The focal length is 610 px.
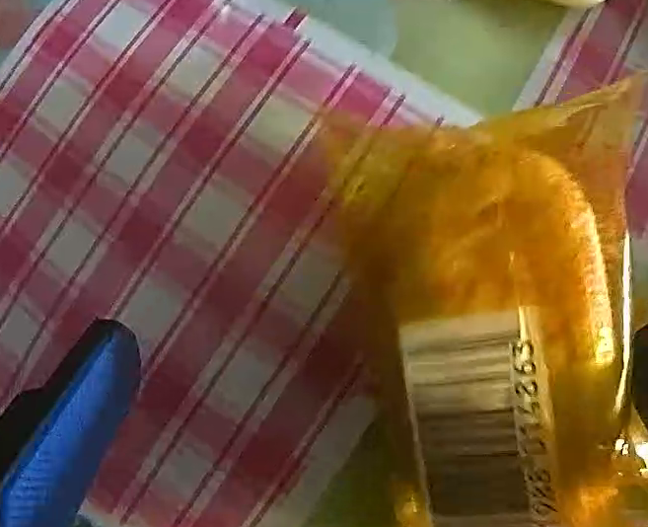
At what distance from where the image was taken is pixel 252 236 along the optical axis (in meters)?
0.136

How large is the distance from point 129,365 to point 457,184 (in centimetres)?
7.0

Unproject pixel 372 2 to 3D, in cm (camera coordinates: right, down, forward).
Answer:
(1.2, -6.5, 14.1)

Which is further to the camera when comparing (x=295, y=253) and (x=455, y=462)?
(x=295, y=253)

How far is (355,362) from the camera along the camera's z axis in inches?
5.16

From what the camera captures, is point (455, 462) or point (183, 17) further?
point (183, 17)

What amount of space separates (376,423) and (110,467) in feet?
0.205

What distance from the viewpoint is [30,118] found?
0.143 m

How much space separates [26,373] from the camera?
0.135 metres

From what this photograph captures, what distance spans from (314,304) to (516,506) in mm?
61

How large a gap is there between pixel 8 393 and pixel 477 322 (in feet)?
0.371

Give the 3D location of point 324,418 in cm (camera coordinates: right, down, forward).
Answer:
(0.0, 3.4, 13.0)

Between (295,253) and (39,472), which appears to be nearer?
(39,472)

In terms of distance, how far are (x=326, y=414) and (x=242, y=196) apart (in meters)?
0.052

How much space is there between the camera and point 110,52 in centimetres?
14.4

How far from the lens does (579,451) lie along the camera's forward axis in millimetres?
93

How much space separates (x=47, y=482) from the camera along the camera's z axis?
0.265ft

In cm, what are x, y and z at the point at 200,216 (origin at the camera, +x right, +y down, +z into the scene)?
(-2.8, -1.0, 13.7)

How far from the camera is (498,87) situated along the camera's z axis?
136mm

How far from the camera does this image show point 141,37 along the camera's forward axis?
0.144 m

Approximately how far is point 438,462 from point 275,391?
0.045 m
